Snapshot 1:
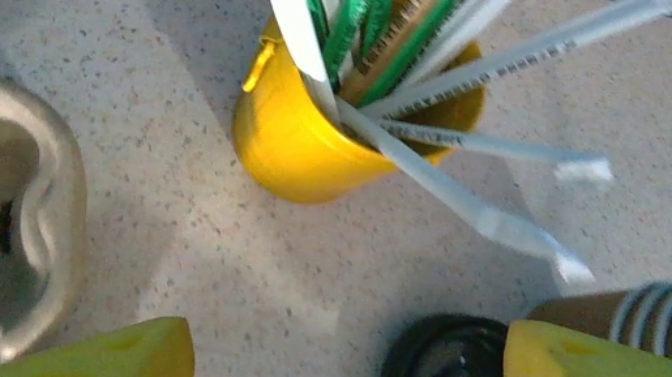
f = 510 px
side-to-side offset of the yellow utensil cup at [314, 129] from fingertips 1.5cm left
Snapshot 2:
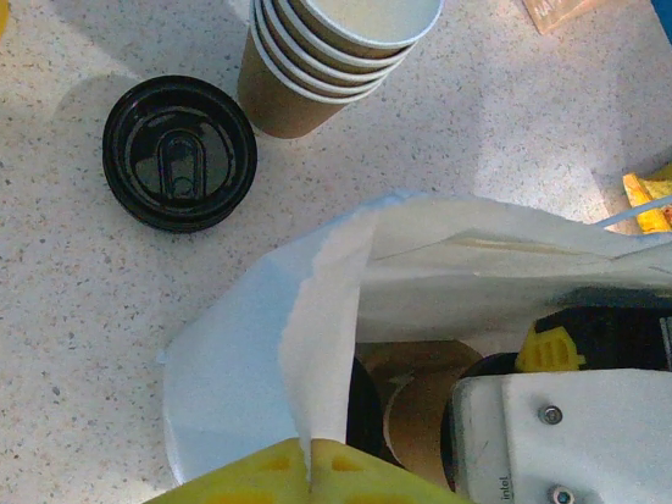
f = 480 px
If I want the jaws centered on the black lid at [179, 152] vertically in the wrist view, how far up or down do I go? 1.6cm up
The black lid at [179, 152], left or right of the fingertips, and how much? 8.3cm left
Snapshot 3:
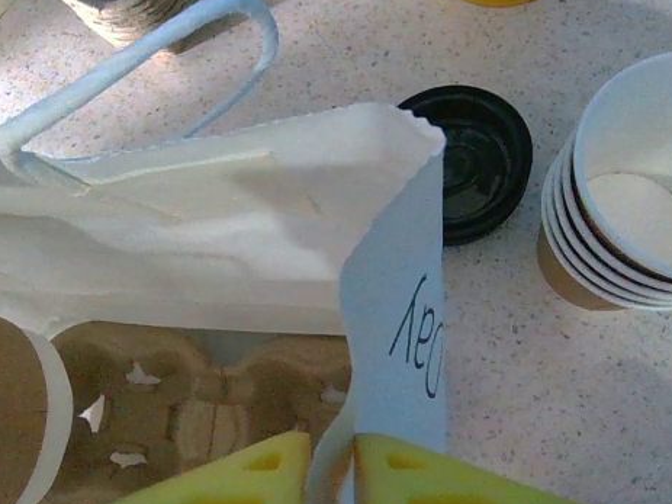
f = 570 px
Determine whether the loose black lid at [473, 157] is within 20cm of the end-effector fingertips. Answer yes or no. no
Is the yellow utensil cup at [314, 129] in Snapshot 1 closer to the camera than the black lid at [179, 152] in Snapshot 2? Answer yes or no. yes
